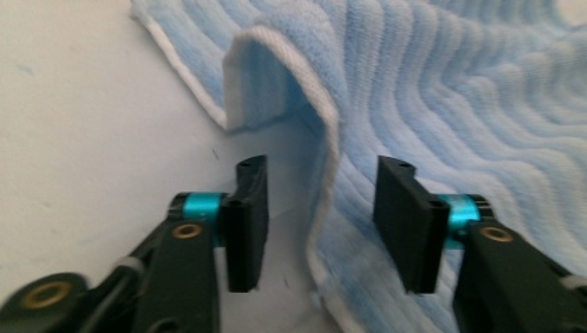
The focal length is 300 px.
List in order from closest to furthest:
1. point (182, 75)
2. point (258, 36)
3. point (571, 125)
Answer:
point (258, 36) → point (182, 75) → point (571, 125)

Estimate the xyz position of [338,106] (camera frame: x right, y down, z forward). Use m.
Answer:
(0.012, -0.016, 0.080)

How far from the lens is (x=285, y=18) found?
8.1 centimetres

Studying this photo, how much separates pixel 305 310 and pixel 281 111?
8.3 centimetres

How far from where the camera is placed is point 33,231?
99 millimetres

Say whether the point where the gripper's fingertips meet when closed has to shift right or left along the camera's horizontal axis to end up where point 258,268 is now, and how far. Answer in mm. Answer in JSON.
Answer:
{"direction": "left", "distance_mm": 20}

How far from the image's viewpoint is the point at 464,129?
0.15m

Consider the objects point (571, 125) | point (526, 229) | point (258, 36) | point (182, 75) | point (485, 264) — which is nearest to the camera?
point (485, 264)

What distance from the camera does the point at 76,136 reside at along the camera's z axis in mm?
119

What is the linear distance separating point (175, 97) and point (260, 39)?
0.235ft

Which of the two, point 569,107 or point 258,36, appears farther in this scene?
point 569,107

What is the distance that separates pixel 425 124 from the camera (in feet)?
0.47

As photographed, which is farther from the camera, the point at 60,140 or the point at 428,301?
the point at 60,140

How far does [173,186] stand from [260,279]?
0.157ft

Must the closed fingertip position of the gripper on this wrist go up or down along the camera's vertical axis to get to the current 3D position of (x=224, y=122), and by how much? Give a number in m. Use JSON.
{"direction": "up", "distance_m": 0.027}

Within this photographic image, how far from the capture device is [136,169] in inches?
4.55

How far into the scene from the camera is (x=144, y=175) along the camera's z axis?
0.12m

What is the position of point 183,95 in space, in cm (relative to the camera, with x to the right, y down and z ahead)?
(-5.1, -3.3, 13.9)

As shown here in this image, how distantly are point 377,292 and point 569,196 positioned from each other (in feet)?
0.39

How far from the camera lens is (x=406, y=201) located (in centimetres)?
7.9

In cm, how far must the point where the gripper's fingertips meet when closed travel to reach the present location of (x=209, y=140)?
5.1

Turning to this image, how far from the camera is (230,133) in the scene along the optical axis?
0.13 m

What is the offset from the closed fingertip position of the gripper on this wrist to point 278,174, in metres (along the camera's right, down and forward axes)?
(-0.016, -0.004, 0.011)

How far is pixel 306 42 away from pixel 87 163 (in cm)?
9.5

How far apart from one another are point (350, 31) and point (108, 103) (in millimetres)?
106

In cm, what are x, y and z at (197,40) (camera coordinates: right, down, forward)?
(-5.1, -6.7, 16.0)

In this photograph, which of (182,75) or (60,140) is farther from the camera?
(182,75)
